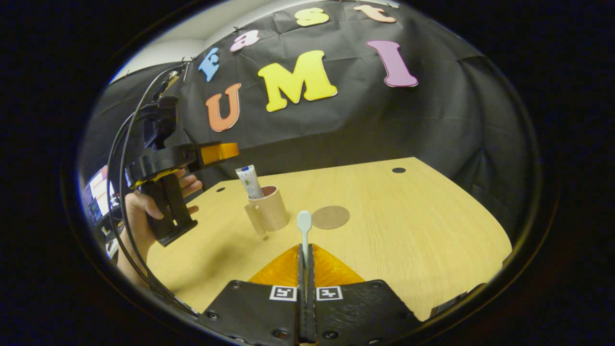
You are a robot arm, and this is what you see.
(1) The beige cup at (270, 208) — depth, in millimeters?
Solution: 304mm.
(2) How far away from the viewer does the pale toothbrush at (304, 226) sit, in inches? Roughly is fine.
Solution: 5in.
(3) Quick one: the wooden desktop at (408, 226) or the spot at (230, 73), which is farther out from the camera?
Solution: The spot at (230, 73).
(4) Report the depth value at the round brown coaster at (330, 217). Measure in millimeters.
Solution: 336mm.
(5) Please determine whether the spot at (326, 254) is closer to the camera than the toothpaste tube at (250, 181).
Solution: Yes.
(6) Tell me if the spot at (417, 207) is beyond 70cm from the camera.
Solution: No.
